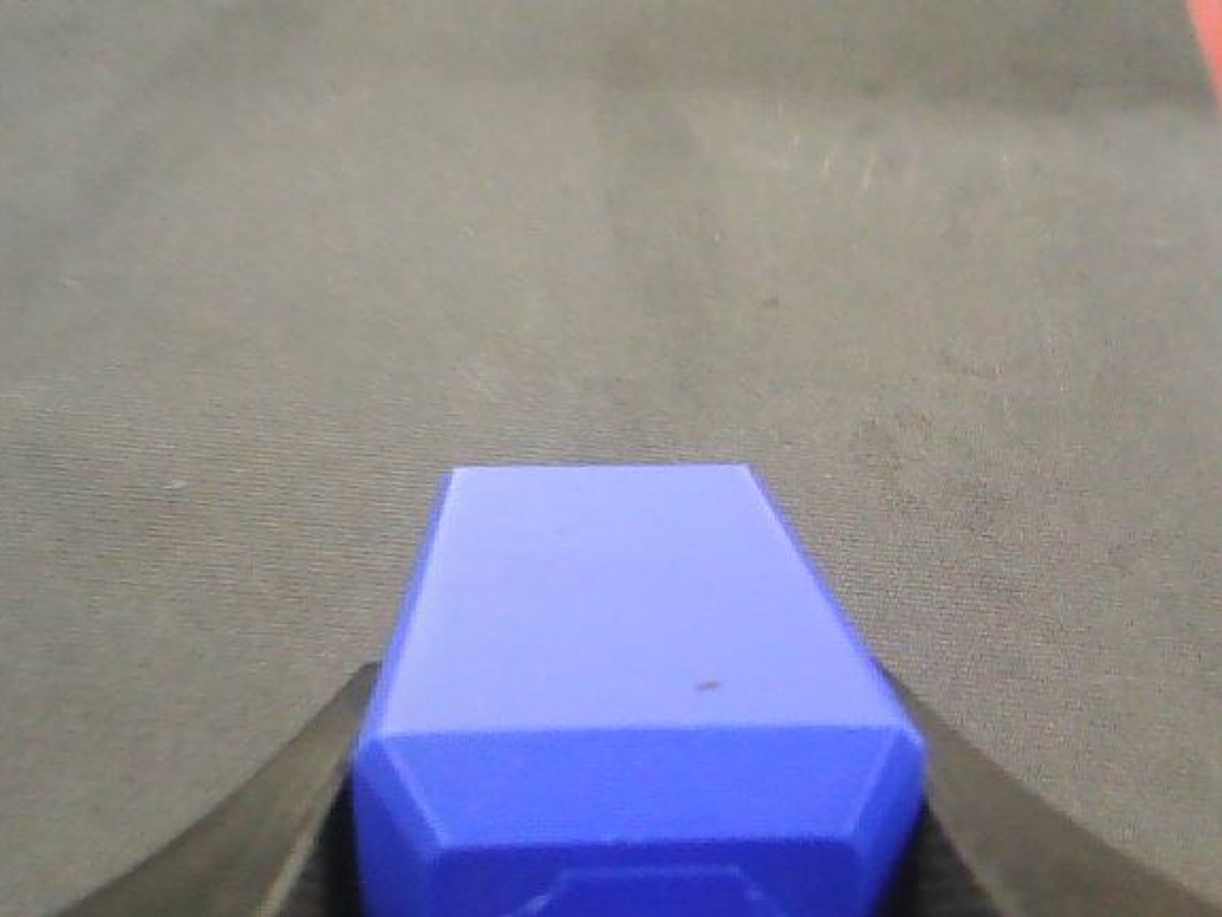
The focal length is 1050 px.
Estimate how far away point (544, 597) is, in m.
0.112
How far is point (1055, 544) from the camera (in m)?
0.412
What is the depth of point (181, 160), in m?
0.506
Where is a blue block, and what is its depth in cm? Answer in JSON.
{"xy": [639, 758], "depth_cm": 8.6}
